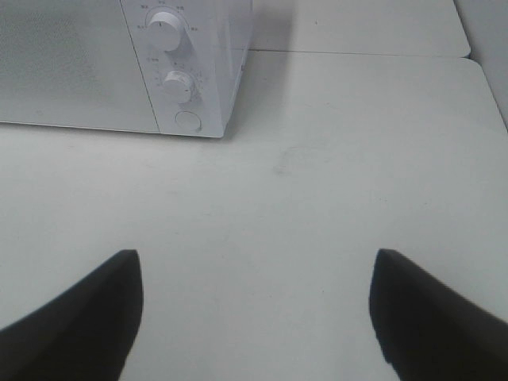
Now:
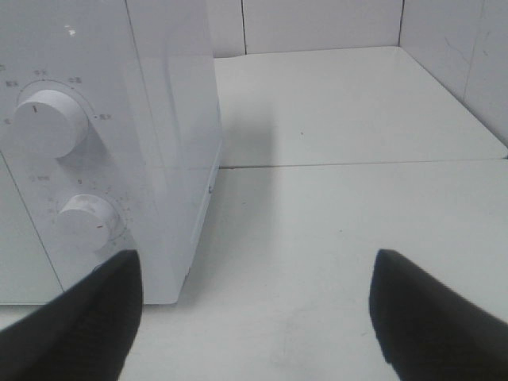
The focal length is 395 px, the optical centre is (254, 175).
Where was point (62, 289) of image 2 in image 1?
[157, 124]
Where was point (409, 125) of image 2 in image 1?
[404, 21]
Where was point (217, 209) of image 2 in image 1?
[246, 82]
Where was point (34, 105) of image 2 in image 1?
[160, 22]
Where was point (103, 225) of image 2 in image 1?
[188, 89]
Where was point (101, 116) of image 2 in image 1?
[191, 28]
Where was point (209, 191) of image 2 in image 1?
[242, 69]
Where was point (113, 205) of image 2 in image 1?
[192, 78]
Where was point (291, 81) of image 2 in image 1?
out of view
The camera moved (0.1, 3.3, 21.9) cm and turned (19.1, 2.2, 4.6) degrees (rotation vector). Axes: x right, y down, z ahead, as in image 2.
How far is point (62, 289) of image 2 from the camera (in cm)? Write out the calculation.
In image 1: (157, 124)
Lens distortion: small
With the camera's turn undone = (157, 124) rotated by (-19.1, -2.2, -4.6) degrees = (140, 266)
Parallax in x = 140 − 62 = 78 px
Pixels from centre = 140 − 254 = -114 px
Depth = (focal length × move right − pixels from centre × move ahead) / parallax = (395 × 0.1 − (-114) × 21.9) / 78 = (39.5 − (-2496.6)) / 78 = 2536.1 / 78 = 32.5 cm
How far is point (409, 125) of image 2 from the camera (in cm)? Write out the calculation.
In image 1: (404, 21)
Lens distortion: small
With the camera's turn undone = (404, 21) rotated by (-19.1, -2.2, -4.6) degrees = (370, 151)
Parallax in x = 370 − 409 = -39 px
Pixels from centre = 370 − 254 = 116 px
Depth = (focal length × move right − pixels from centre × move ahead) / parallax = (395 × 0.1 − 116 × 21.9) / (-39) = (39.5 − 2540.4) / (-39) = -2500.9 / (-39) = 64.1 cm
